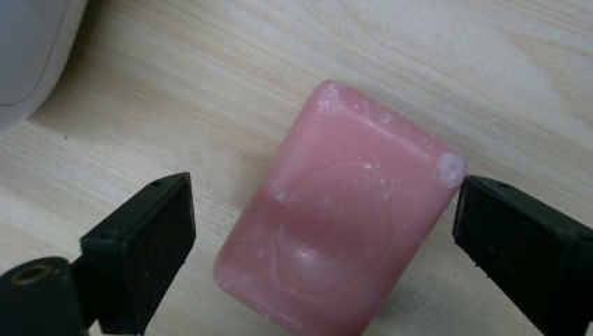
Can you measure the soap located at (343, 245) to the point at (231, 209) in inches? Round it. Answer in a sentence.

I get 2 inches.

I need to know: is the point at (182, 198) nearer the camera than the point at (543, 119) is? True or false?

True

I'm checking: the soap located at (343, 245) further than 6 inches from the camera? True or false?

False

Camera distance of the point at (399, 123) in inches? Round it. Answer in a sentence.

It's roughly 3 inches from the lens.

